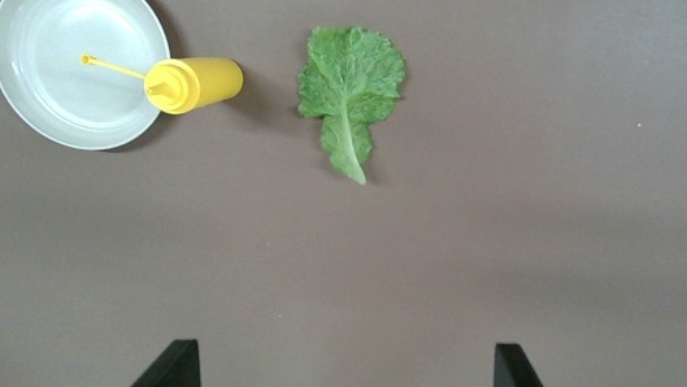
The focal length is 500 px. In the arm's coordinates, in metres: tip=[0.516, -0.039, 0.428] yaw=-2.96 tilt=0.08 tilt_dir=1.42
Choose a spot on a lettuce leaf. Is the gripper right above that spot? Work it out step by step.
Lettuce leaf: at (351, 78)
Going straight down, the gripper lands at: (381, 152)
Gap right in the picture ≈ -0.032 m
Gap up in the picture ≈ 0.085 m
Picture right, in the arm's axes = (cos(yaw), sin(yaw)) = (cos(-2.96), sin(-2.96)) = (-0.984, -0.181)
Picture up, in the arm's axes = (-sin(yaw), cos(yaw)) = (0.181, -0.984)
Move = gap right × picture right + gap up × picture up = -0.032 × (-0.984, -0.181) + 0.085 × (0.181, -0.984) = (0.047, -0.078) m
Goal = tip + move = (0.516, -0.039) + (0.047, -0.078) = (0.563, -0.117) m
Length of the move = √(0.047² + (-0.078)²) = 0.091 m
Lined up (within 0.02 m)? 0.091 ≥ 0.02, so no
